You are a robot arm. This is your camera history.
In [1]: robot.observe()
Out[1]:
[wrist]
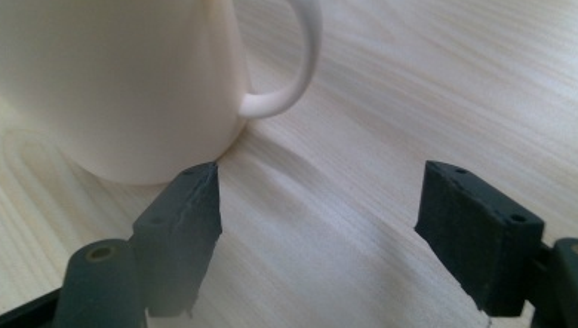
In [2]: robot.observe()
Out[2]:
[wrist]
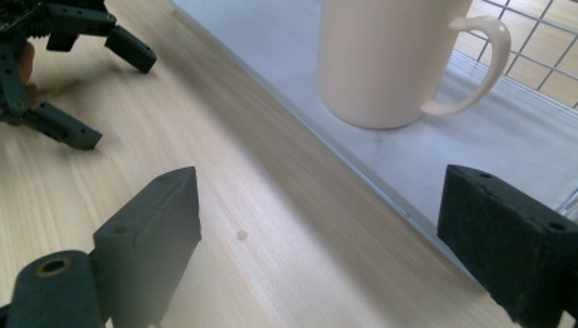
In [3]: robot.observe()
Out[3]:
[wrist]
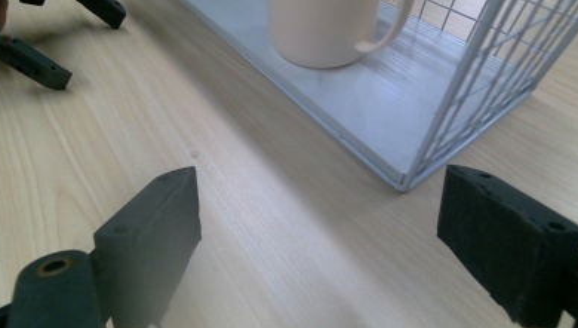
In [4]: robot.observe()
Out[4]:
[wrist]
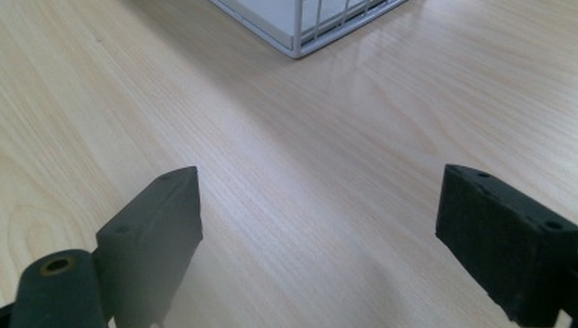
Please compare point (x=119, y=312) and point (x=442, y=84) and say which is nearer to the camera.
point (x=119, y=312)
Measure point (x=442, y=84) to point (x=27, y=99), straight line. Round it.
0.24 metres
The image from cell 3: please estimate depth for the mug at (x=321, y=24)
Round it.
0.21 metres
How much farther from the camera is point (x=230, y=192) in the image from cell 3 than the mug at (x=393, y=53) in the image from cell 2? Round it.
0.03 metres
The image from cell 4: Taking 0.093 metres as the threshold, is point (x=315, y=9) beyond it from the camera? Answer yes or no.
yes
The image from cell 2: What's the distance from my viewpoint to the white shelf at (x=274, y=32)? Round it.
0.30 metres
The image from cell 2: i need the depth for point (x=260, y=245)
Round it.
0.18 metres
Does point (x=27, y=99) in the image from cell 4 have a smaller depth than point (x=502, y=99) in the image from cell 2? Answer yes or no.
yes
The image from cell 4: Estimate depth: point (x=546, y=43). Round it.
0.23 metres
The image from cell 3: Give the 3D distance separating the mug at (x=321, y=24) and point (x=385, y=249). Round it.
0.15 metres
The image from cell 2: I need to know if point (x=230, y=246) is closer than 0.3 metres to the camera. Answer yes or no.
yes
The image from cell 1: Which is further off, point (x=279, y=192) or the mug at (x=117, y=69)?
point (x=279, y=192)
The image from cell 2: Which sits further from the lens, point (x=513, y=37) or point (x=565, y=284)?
point (x=513, y=37)
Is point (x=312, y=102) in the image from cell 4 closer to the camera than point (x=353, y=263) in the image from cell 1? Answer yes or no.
no
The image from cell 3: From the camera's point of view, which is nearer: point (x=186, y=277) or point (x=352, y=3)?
point (x=186, y=277)
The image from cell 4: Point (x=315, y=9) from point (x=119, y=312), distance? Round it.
0.21 metres
